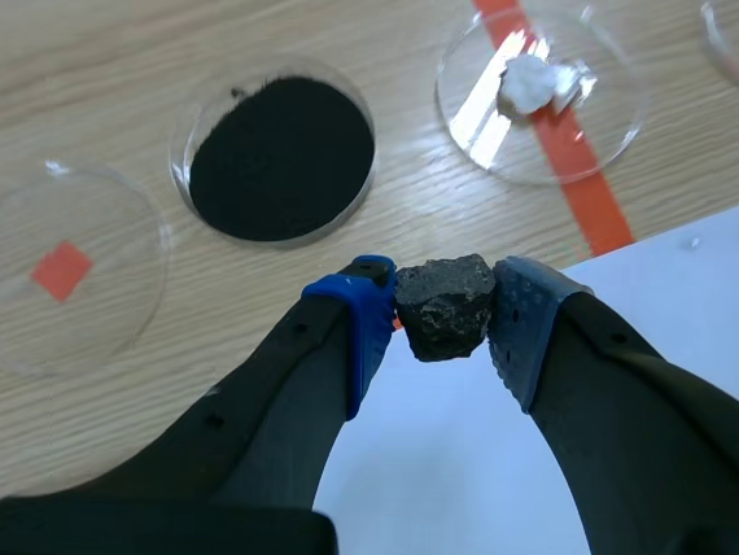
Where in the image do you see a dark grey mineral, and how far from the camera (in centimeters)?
(446,305), 12.6 centimeters

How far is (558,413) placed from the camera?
10.9 centimetres

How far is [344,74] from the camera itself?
0.783ft

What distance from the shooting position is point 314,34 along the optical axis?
24.4cm

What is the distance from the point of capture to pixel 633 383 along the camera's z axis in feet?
0.268

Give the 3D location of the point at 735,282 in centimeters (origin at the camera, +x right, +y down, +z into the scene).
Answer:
(15.4, 0.2, 20.7)

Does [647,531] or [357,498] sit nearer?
[647,531]

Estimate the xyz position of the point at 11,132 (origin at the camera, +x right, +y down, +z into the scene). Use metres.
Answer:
(-0.167, -0.068, 0.240)

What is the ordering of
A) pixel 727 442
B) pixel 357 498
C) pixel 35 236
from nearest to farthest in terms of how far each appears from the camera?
pixel 727 442, pixel 357 498, pixel 35 236

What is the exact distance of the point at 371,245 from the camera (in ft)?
0.719

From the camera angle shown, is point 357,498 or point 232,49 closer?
point 357,498

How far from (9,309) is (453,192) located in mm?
197

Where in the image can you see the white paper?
(692, 304)

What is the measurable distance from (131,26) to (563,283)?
245 mm

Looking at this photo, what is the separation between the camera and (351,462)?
7.86 inches

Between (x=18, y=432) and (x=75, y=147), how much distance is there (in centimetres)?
12.6

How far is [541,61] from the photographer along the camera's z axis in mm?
219

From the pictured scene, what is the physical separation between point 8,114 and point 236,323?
0.152 metres

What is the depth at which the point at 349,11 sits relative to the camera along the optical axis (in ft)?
0.808
